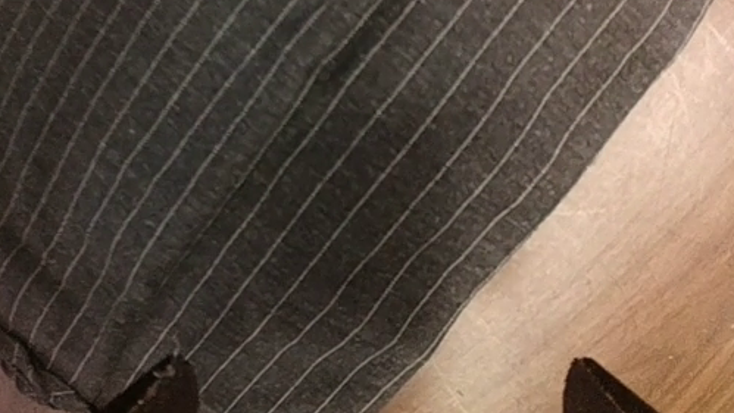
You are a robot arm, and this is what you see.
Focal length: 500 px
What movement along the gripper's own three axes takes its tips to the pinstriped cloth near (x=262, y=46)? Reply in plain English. The move is 3.3 cm to the left, 5.3 cm up and 7.0 cm forward.
